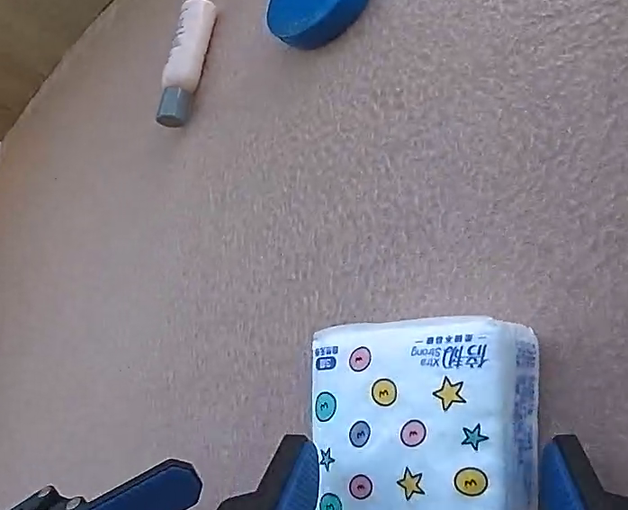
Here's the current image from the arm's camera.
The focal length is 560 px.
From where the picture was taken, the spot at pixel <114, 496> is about 171 mm away.
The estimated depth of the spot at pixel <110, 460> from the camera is 265 mm.
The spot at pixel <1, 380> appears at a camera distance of 439 mm.
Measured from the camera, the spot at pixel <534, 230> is 135 mm away.
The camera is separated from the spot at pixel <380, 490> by 118 mm.
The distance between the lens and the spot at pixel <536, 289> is 131 mm.
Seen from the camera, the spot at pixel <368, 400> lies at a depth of 126 mm.
